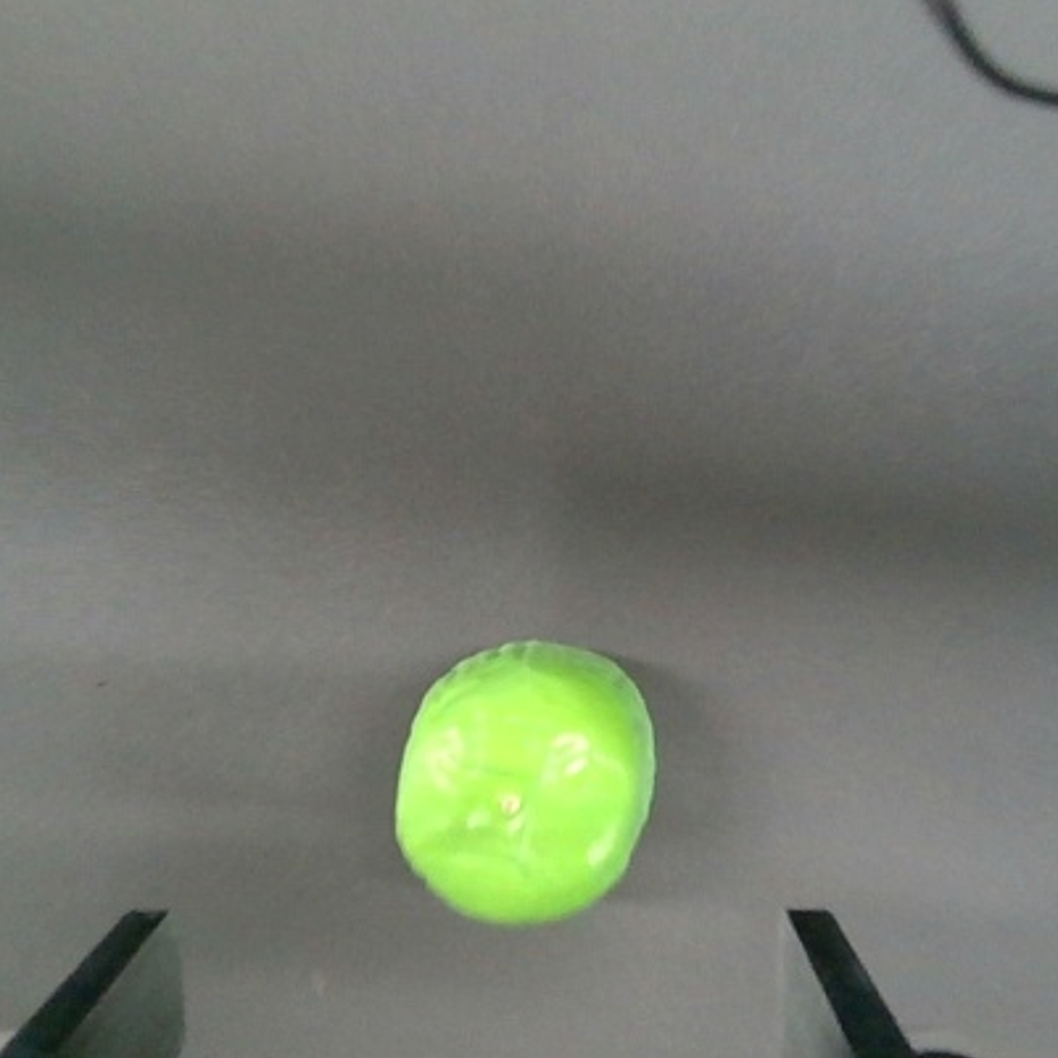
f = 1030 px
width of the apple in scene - 61 millimeters
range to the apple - 238 millimeters
